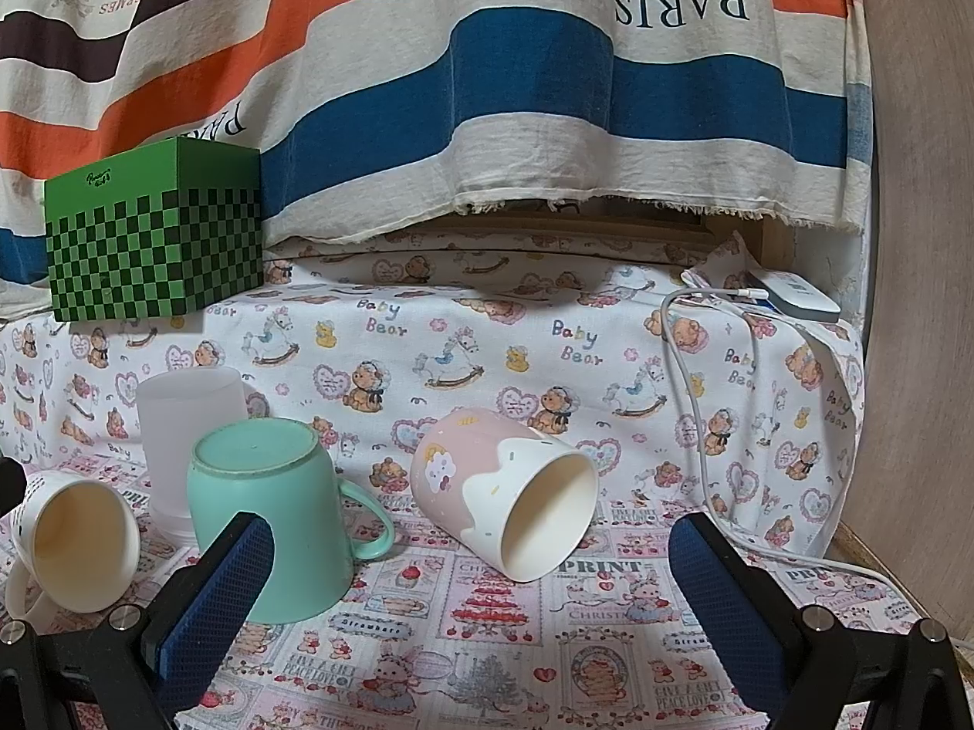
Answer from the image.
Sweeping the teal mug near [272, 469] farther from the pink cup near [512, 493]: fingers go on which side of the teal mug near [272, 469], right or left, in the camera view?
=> right
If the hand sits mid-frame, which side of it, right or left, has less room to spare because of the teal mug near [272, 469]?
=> left
